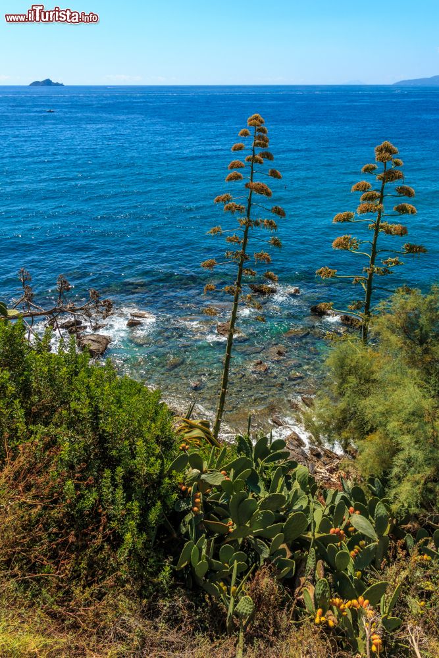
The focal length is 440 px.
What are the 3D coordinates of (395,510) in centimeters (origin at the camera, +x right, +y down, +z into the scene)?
(281, 290, 696)

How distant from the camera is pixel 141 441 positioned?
5.49 meters

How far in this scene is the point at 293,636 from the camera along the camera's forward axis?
5.04 m

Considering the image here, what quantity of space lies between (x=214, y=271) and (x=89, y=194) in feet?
76.5

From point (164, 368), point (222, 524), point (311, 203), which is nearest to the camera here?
point (222, 524)

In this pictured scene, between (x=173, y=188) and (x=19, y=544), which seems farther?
(x=173, y=188)

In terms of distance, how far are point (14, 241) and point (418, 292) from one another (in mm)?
30735

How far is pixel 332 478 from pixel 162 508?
7.05 metres

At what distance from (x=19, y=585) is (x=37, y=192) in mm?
46920

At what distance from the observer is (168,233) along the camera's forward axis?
119ft

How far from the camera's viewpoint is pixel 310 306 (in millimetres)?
24969

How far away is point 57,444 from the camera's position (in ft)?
18.8

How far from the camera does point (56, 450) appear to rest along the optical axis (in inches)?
224

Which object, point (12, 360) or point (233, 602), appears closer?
point (233, 602)

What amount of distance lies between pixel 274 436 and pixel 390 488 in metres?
8.07

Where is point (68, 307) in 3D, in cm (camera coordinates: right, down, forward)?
(-294, -42, 851)

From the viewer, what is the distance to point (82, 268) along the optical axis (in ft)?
95.2

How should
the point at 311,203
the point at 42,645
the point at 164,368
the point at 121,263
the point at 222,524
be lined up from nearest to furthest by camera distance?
the point at 42,645 < the point at 222,524 < the point at 164,368 < the point at 121,263 < the point at 311,203

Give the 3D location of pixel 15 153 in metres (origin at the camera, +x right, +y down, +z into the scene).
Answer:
(-29.75, -25.58, 63.62)

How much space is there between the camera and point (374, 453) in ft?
27.1

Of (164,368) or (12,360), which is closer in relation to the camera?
(12,360)

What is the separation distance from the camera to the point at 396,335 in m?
8.96

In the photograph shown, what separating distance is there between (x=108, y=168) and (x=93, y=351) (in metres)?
43.3
